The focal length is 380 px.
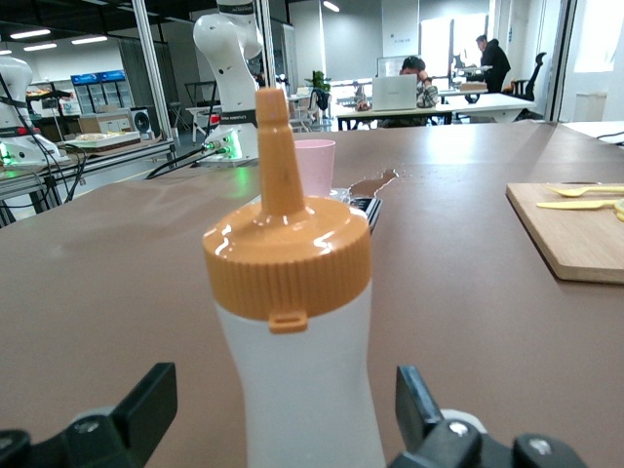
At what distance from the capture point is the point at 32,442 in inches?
9.52

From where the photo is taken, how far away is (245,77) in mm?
1070

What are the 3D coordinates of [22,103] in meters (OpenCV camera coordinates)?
(-1.114, -0.504, 1.428)

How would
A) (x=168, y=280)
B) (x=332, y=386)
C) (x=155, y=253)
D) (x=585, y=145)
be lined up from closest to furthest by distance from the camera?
1. (x=332, y=386)
2. (x=168, y=280)
3. (x=155, y=253)
4. (x=585, y=145)

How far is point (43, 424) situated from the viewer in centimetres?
25.4

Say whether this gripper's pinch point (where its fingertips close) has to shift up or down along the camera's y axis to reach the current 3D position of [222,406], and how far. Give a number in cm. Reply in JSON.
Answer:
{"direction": "down", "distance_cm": 5.7}

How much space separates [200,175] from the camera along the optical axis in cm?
100.7

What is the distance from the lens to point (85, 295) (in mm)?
422

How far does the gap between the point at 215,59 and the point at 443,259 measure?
876mm

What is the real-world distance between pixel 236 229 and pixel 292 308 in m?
0.030

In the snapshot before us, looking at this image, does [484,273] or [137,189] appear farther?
[137,189]

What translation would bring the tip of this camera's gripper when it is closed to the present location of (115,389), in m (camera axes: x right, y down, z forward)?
(-0.138, 0.055, 0.115)

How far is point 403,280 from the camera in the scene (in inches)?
15.80

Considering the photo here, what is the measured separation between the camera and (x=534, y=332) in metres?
0.305

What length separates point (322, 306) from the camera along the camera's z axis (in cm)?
10.1

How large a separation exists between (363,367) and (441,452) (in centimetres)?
3.9

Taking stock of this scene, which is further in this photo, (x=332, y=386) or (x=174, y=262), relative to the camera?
(x=174, y=262)

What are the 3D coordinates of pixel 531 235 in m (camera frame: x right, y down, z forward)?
(0.278, 0.000, 0.479)

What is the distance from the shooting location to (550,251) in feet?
1.337

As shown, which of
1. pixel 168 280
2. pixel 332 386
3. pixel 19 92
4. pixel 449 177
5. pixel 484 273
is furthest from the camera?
pixel 19 92

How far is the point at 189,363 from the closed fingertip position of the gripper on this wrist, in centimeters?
16.9

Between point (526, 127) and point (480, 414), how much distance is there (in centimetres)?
145.3

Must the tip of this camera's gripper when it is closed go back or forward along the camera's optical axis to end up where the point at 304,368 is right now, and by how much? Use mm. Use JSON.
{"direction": "back", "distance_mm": 55}

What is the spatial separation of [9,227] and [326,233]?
819 mm

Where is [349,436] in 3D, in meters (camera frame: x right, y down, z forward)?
(0.012, 0.069, 0.128)

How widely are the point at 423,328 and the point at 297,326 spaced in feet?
0.817
